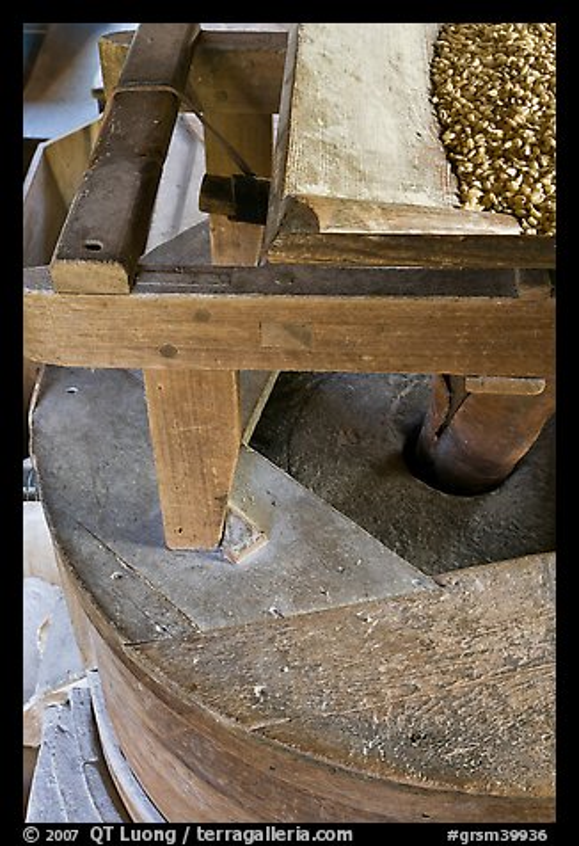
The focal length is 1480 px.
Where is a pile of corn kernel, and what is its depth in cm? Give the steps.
Pixel: (499, 116)
Opposite edges: (483, 23), (524, 231)
Span in pixels = √((524 − 483)² + (231 − 23)²) = 212 px
Real span ≈ 20.4 cm
Depth = focal length × real span / span in pixels = 1480 × 20.4 / 212 = 142.4 cm
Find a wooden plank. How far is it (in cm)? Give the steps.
Pixel: (292, 333)
Opposite edges: (25, 326), (551, 336)
Span in pixels = √((551 − 25)² + (336 − 326)²) = 526 px
Real span ≈ 47.6 cm
Depth = focal length × real span / span in pixels = 1480 × 47.6 / 526 = 133.9 cm
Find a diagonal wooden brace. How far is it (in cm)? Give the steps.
Pixel: (126, 166)
Opposite edges: (84, 290), (173, 23)
Span in pixels = √((173 − 84)² + (290 − 23)²) = 281 px
Real span ≈ 27.0 cm
Depth = focal length × real span / span in pixels = 1480 × 27.0 / 281 = 142.2 cm
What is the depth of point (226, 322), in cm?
133.9
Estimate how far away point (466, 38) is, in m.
1.565
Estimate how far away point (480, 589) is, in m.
1.527
